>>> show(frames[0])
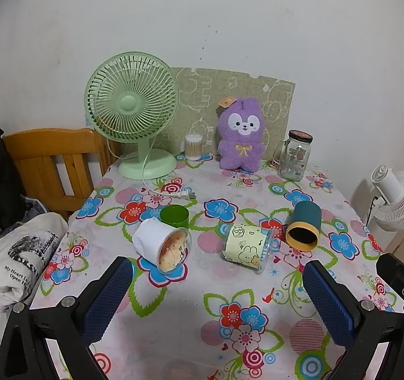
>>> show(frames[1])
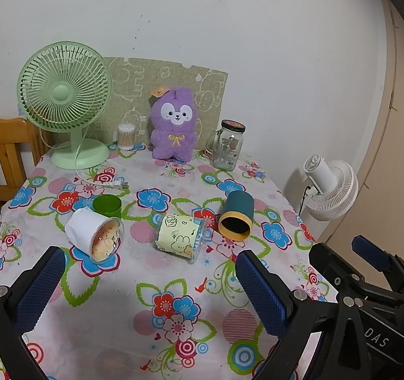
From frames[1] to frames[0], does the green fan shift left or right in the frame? right
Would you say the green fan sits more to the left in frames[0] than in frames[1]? no
